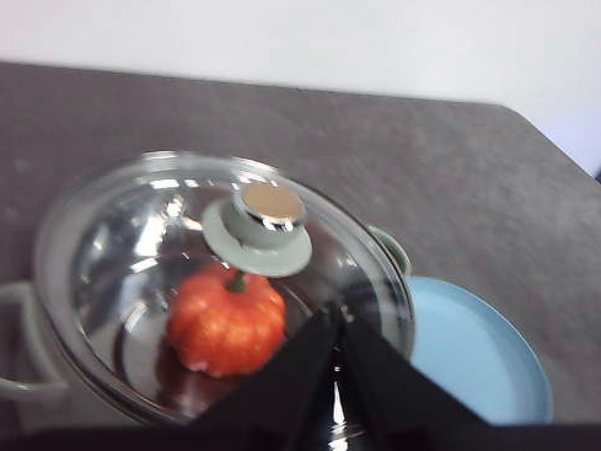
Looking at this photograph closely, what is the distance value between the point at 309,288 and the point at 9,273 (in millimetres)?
249

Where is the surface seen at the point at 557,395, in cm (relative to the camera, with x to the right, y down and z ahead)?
(26.8, 17.7, 57.6)

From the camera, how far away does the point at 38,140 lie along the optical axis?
24.01 inches

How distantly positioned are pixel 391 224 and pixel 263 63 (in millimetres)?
321

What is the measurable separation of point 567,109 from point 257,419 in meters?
1.31

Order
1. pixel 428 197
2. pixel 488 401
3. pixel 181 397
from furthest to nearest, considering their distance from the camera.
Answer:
pixel 428 197 > pixel 488 401 > pixel 181 397

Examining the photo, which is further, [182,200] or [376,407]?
[182,200]

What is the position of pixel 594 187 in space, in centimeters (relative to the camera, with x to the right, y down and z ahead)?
(54.2, -7.0, 100.0)

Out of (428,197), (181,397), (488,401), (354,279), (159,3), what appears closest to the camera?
(181,397)

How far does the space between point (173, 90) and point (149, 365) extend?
47.0 cm

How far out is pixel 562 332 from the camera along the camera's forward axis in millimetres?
654

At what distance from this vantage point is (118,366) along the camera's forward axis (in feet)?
1.28

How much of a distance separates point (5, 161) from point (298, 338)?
1.809 feet

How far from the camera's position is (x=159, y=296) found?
0.42m

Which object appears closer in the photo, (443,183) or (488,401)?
(488,401)

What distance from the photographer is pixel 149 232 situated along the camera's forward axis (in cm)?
40.3

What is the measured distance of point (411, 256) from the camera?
0.67 m

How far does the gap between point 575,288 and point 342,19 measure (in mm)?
509

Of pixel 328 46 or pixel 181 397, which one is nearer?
pixel 181 397

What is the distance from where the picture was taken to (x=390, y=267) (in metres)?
0.42

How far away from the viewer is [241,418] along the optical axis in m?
0.08

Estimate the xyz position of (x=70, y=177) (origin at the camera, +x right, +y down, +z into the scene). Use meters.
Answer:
(-0.231, -0.049, 0.582)

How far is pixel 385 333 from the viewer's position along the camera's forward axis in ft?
1.25
